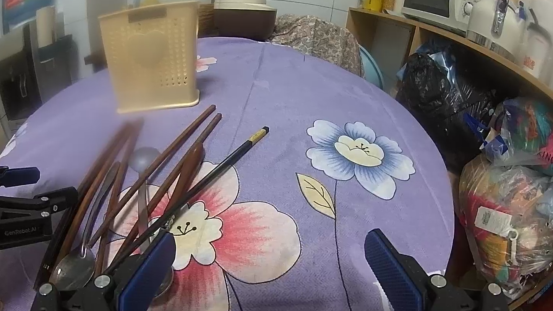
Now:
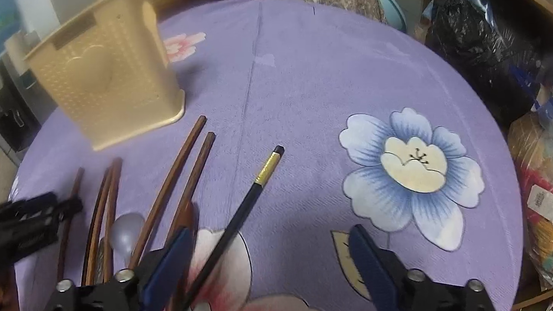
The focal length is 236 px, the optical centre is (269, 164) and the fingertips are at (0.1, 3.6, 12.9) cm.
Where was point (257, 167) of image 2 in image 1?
[250, 135]
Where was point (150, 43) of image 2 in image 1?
[194, 45]
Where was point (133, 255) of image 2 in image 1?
[145, 171]
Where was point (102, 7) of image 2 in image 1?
[173, 7]
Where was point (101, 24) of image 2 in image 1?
[168, 18]
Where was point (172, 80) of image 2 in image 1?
[194, 79]
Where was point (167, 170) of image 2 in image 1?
[183, 129]
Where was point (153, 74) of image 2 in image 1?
[189, 67]
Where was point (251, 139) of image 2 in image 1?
[247, 123]
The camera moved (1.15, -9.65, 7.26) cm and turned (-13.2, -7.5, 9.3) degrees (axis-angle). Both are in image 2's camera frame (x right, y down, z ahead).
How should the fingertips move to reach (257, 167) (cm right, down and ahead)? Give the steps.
Match in image 1: (250, 135)
Lens distortion: small
Without the rotation = (250, 135) rotated by (13.2, 7.5, -9.3) degrees = (271, 79)
Parallax in y = 79 − 167 = -88 px
Pixels from centre = 79 − 164 = -85 px
Depth = (focal length × move down − pixels from centre × move ahead) ÷ parallax = (236 × (-9.65) − (-85) × 7.26) ÷ (-88) = (-2277.4 − (-617.1)) ÷ (-88) = -1660.3 ÷ (-88) = 18.9 cm
Right of the camera = (x − centre x) × depth ÷ focal length = (257 − 269) × 18.9 ÷ 236 = -1.0 cm
Down from the camera = (y − centre y) × depth ÷ focal length = (167 − 164) × 18.9 ÷ 236 = 0.2 cm
From the fingertips = (right, down, depth) − fingertips = (-1.0, 0.2, 18.9) − (0.1, 3.6, 12.9) = (-1.1, -3.4, 6.0) cm
Would closing now pinch that exact spot? no
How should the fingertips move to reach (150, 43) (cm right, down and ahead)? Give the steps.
Match in image 1: (194, 45)
Lens distortion: significant, but it mostly cancels in the depth
Without the rotation = (194, 45) rotated by (13.2, 7.5, -9.3) degrees = (194, -13)
Parallax in y = -13 − 43 = -56 px
Pixels from centre = -13 − 164 = -177 px
Depth = (focal length × move down − pixels from centre × move ahead) ÷ parallax = (236 × (-9.65) − (-177) × 7.26) ÷ (-56) = (-2277.4 − (-1285.02)) ÷ (-56) = -992.38 ÷ (-56) = 17.7 cm
Right of the camera ≈ -11.0 cm
Down from the camera ≈ -11.2 cm
From the fingertips = (right, down, depth) − fingertips = (-11.0, -11.2, 17.7) − (0.1, 3.6, 12.9) = (-11.1, -14.8, 4.8) cm
Would closing now pinch that exact spot? no
